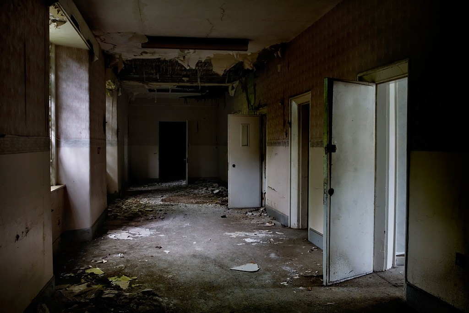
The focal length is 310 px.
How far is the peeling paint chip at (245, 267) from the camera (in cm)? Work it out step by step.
Edge pixels: (230, 268), (260, 268)
True size ≈ 30.9 cm
Apparent size = 260 − 230 = 30 px
Depth = focal length × true size / apparent size = 310 × 30.9 / 30 = 319.3 cm
